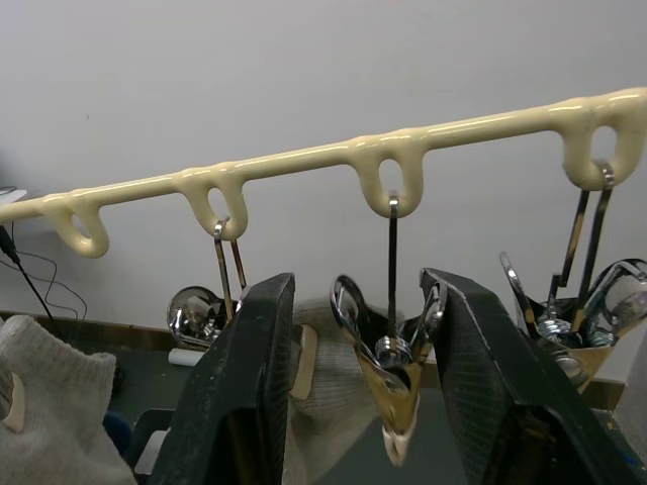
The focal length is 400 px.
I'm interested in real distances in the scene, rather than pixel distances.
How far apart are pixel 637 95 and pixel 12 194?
107.7 cm

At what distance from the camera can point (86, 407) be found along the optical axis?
15.9 centimetres

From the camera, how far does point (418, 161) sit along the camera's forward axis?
4.39 inches

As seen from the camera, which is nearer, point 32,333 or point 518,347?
point 518,347

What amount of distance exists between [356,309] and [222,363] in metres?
0.038

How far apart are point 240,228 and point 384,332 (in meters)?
0.068

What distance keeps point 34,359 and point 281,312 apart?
4.80 inches

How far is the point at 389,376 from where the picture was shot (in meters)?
0.100

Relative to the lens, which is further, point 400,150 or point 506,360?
point 400,150

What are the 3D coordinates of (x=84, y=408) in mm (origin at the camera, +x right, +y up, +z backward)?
(-97, -69, -158)

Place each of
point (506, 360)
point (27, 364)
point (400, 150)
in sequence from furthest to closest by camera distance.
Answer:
point (27, 364), point (400, 150), point (506, 360)

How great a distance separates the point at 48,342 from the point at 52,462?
1.84 inches

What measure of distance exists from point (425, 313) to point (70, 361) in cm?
14.2

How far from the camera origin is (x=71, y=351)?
156mm

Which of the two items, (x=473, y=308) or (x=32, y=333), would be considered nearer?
(x=473, y=308)

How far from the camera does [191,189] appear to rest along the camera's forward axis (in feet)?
0.412

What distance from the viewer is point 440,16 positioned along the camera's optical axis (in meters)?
0.649

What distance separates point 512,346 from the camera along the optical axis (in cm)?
6.7

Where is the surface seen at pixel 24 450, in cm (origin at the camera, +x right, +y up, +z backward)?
(-11.4, -8.1, -14.8)

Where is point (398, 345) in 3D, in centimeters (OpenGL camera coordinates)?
(1.7, -2.5, -9.1)

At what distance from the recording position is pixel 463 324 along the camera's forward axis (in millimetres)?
78

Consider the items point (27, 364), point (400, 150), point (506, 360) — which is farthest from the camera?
point (27, 364)

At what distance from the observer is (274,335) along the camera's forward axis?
72mm
